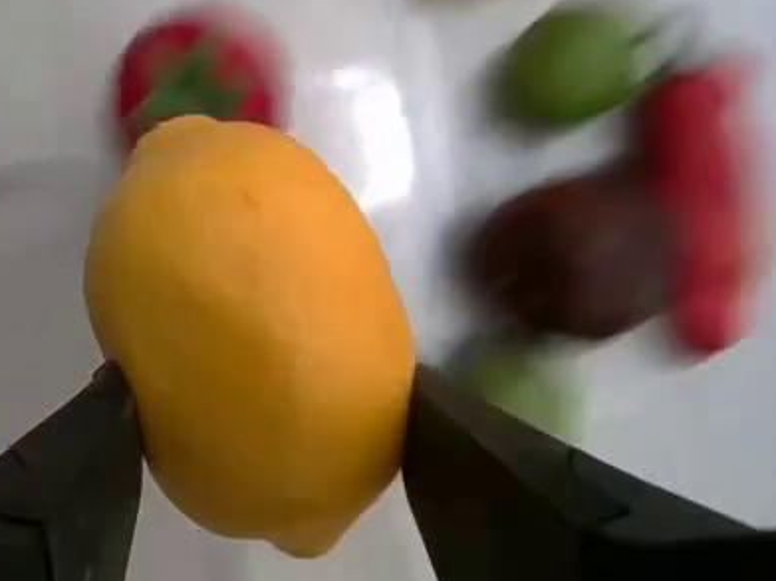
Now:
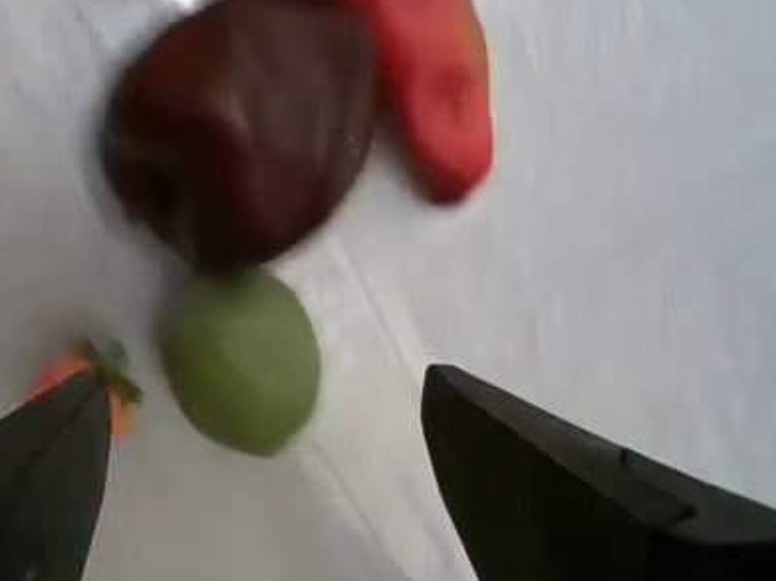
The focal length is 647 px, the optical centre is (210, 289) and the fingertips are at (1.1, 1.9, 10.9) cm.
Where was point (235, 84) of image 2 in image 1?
[585, 253]
